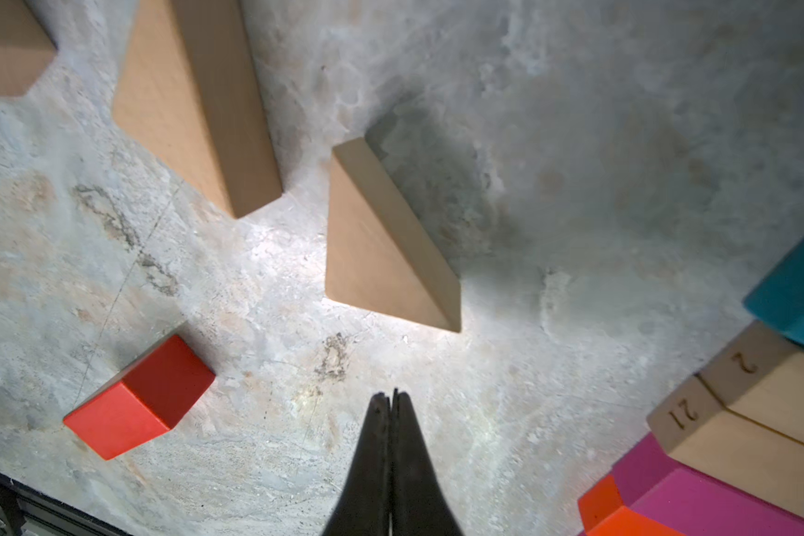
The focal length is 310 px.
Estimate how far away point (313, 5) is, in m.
0.090
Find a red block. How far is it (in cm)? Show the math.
Pixel: (137, 407)
Endpoints: (118, 373), (166, 432)
Apparent size = √((166 − 118)² + (432 − 373)²) = 76 px
True size ≈ 3.1 cm
Depth = focal length × true size ÷ apparent size = 310 × 3.1 ÷ 76 = 12.6 cm
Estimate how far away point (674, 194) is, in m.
0.092
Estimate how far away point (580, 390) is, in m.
0.121
